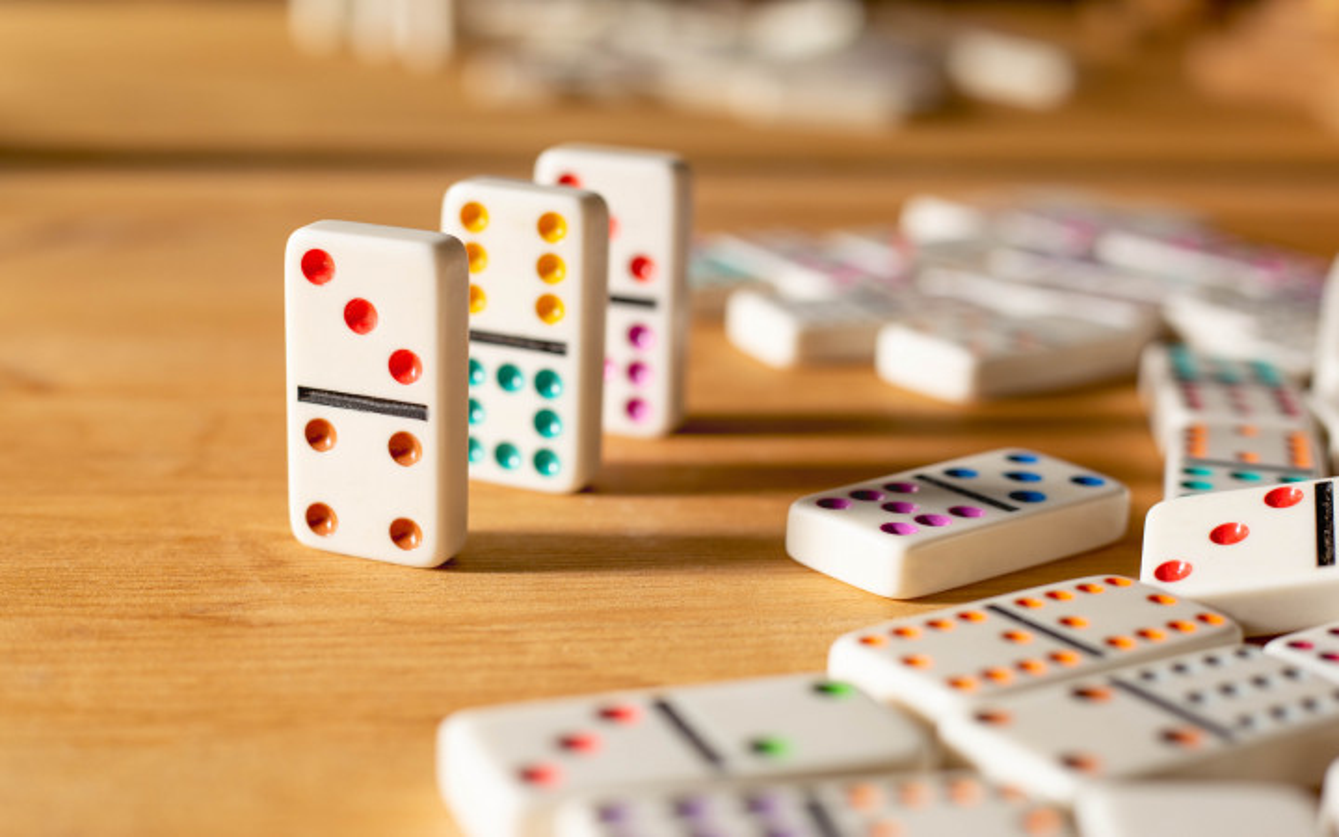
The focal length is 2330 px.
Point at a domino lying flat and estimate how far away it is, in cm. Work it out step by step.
Pixel: (1021, 642)
Edges: (828, 672), (1230, 620)
Size in the image = sqrt((1230 - 828)^2 + (672 - 620)^2) = 405 px
Physical size ≈ 5.4 cm
Distance from the camera = focal length * physical size / size in the image = 2330 * 5.4 / 405 = 31.1 cm
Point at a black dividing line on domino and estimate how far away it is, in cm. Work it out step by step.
Pixel: (361, 402)
Edges: (298, 393), (426, 413)
Size in the image = sqrt((426 - 298)^2 + (413 - 393)^2) = 130 px
Physical size ≈ 1.9 cm
Distance from the camera = focal length * physical size / size in the image = 2330 * 1.9 / 130 = 34.1 cm
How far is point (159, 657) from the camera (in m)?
0.315
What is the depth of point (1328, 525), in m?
0.331
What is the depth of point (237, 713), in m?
0.302
